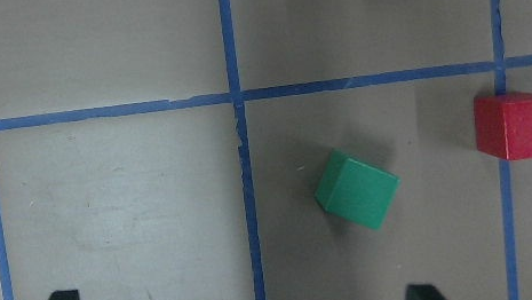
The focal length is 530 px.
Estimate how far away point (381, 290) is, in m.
0.507
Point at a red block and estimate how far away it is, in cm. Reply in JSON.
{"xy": [516, 124], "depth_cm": 44.4}
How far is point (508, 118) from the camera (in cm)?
44.3
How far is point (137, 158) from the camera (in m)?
0.496
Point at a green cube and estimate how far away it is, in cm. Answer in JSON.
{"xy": [356, 191], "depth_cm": 45.5}
